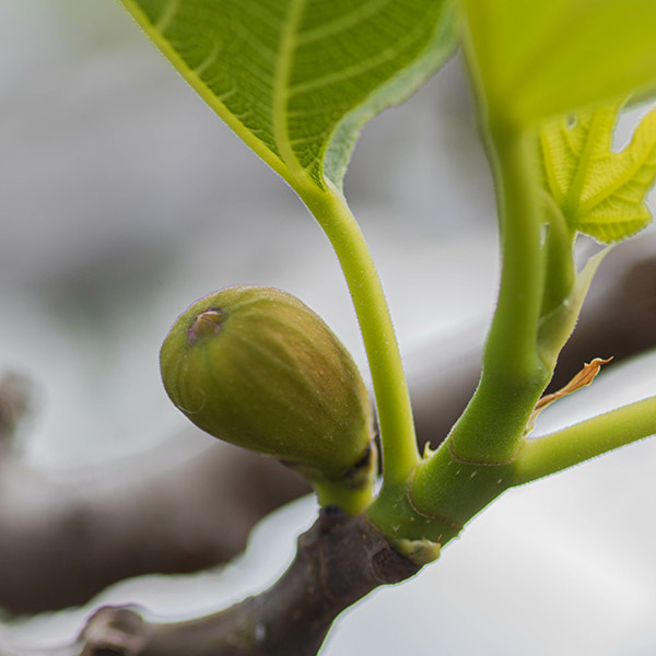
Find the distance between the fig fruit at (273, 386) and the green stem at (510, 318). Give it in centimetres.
Roughly 3.5 centimetres
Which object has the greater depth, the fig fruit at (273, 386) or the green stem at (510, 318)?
The fig fruit
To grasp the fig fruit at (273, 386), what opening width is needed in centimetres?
Roughly 1.9 centimetres
